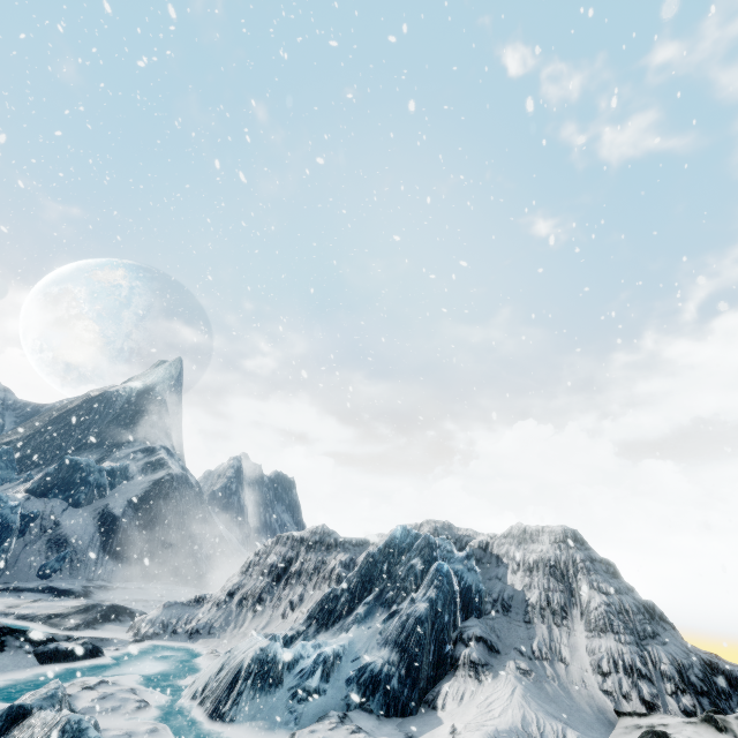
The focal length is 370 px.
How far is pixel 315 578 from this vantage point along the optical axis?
714 inches

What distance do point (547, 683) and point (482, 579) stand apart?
16.7 ft

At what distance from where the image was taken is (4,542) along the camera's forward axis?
87.5 feet

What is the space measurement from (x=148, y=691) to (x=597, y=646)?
12.8 m

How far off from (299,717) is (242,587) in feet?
35.7

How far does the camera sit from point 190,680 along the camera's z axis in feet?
36.7

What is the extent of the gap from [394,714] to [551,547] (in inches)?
330

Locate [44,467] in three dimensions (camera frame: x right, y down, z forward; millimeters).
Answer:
(-38596, 11723, 43875)

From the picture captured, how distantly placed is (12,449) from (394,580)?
51979 millimetres

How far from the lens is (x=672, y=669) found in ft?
32.8

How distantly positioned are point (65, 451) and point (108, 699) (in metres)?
49.8

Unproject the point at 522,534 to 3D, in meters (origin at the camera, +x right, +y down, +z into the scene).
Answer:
(6.67, 7.17, 15.98)

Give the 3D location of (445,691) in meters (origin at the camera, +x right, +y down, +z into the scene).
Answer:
(2.09, 8.80, 10.08)

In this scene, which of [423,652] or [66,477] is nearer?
[423,652]

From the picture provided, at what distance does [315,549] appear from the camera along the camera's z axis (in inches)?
773

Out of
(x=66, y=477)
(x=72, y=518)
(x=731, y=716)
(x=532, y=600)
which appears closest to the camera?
(x=731, y=716)

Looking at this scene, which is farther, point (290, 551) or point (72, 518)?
point (72, 518)

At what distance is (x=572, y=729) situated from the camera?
8.33m

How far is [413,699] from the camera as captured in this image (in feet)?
32.7

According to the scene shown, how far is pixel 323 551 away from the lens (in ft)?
64.0

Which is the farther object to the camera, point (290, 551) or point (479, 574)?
point (290, 551)

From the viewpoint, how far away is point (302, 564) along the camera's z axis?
1894 centimetres

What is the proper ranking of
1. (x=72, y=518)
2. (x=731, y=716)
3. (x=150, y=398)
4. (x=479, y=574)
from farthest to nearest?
(x=150, y=398) → (x=72, y=518) → (x=479, y=574) → (x=731, y=716)
